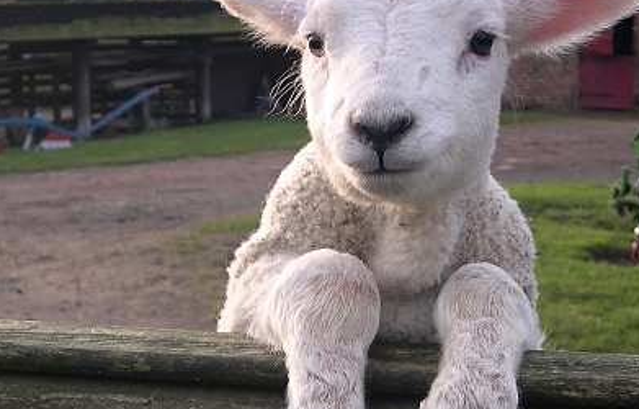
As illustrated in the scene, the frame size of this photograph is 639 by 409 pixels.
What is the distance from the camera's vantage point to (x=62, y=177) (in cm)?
1657

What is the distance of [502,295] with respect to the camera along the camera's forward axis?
2608 millimetres

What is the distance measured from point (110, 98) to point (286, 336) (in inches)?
885

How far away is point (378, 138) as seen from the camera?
96.9 inches

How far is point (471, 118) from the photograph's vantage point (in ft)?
8.86

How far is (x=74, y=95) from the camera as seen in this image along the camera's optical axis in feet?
72.0

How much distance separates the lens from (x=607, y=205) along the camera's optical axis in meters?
13.3

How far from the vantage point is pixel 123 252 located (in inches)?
448

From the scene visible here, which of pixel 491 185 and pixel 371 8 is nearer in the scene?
pixel 371 8

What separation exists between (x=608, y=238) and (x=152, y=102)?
15.8m

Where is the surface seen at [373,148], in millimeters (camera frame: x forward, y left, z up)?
(2478, -110, 114)

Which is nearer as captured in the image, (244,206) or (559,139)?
(244,206)

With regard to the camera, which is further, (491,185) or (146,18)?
(146,18)

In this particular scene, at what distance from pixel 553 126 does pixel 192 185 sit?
10.3 metres

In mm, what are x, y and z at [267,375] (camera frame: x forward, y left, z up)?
(2332, 101, -328)

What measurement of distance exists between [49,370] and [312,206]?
3.43 feet

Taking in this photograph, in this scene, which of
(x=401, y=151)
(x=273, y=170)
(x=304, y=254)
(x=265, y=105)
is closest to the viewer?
(x=401, y=151)

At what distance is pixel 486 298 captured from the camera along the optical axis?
2579 millimetres

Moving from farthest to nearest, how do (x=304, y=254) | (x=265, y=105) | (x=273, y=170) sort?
1. (x=265, y=105)
2. (x=273, y=170)
3. (x=304, y=254)

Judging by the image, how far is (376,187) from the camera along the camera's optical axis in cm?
256

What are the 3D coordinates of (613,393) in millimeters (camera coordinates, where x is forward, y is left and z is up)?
(2154, -527, -338)

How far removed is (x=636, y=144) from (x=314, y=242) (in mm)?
10329

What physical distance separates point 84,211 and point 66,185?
2.24 meters
